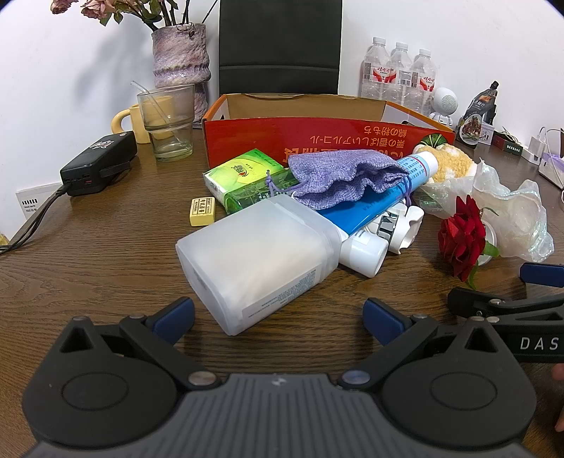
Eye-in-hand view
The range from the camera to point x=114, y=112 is 57.8 cm.
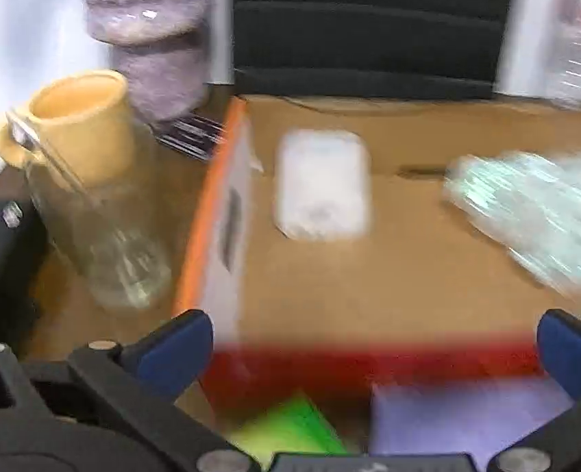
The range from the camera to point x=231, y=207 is 33.7 cm.
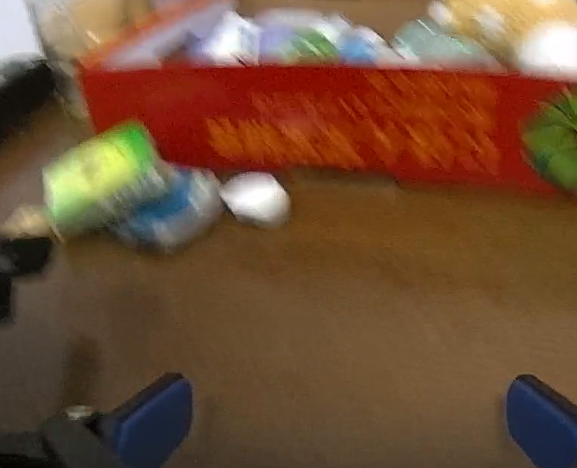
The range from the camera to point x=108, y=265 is 26.1 cm.
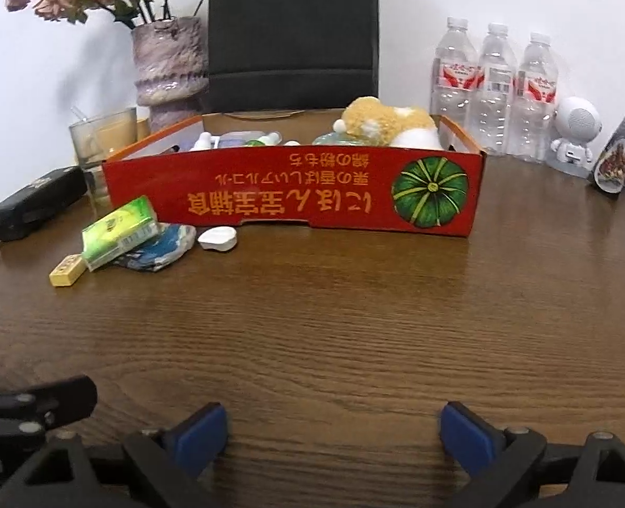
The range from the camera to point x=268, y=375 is 17.8 cm.
